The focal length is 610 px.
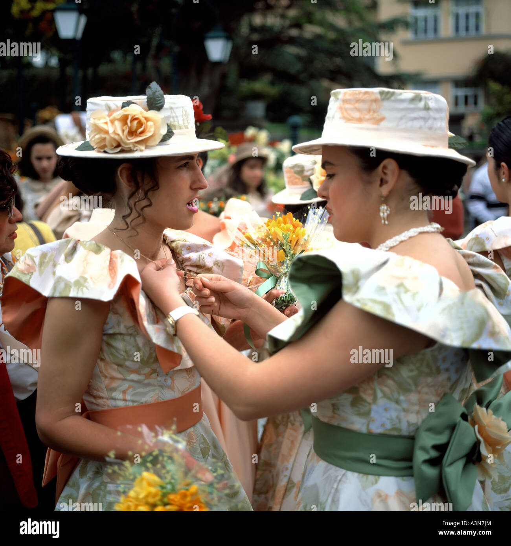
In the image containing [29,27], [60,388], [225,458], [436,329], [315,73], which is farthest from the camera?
[315,73]

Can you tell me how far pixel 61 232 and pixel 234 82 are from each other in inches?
776

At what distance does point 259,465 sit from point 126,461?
71.0 inches

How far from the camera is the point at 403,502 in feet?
5.71

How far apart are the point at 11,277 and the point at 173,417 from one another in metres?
0.69

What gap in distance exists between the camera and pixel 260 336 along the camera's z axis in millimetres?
2441

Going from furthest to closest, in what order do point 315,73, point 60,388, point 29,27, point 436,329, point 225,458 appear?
point 315,73
point 29,27
point 225,458
point 60,388
point 436,329

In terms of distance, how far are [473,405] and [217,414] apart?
1.66 m

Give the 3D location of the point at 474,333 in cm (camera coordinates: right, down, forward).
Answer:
(56, 15, 155)

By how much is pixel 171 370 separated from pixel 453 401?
0.91 metres

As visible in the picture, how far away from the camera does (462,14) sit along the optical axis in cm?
2933

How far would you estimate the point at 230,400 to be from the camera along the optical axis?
5.41ft

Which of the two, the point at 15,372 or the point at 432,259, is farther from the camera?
the point at 15,372

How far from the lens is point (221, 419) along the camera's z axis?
10.9 ft

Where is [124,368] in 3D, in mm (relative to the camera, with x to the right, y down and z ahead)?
(-424, 310, 1976)

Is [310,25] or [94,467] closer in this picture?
[94,467]

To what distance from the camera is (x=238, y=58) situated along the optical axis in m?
22.9

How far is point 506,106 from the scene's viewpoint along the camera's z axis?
18.9 m

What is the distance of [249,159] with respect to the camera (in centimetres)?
723

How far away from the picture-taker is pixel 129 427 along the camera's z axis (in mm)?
1832

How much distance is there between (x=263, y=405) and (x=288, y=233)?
112cm

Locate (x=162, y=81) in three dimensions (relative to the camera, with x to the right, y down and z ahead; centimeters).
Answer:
(-174, -358, 1142)
